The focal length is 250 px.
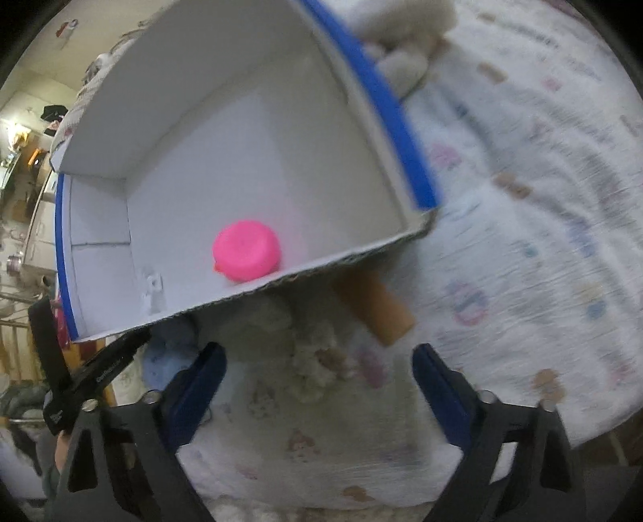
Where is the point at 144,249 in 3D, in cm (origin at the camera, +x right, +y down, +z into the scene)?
(-22.3, -3.6, 25.5)

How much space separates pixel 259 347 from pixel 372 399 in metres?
0.09

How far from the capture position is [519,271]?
11.5 centimetres

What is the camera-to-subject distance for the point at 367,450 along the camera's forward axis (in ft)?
0.45

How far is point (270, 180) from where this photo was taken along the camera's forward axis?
0.601 feet

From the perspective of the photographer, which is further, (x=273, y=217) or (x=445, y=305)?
(x=273, y=217)

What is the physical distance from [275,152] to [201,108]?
0.13 m

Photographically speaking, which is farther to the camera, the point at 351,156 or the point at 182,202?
the point at 182,202

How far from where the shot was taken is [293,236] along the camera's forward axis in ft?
0.59

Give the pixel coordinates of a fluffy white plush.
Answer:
(406, 52)

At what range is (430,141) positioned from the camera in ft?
0.49

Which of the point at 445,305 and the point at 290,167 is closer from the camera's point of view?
the point at 445,305

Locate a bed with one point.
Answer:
(543,209)

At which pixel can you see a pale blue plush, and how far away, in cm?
(167, 357), 18.4 cm

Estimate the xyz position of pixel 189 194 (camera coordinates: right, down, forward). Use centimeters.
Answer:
(-13.2, -8.6, 21.6)

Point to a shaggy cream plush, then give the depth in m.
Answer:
(318,370), 0.133 m

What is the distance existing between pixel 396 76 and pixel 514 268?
0.17 meters

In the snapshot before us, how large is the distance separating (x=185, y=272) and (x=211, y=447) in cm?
18.3

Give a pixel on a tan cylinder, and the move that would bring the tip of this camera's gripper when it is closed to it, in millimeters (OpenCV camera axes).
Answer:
(376,307), offset (33, -18, 19)

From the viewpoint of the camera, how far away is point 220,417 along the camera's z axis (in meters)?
0.19

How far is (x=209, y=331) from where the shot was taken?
0.680 feet

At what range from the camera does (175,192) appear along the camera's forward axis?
8.82 inches
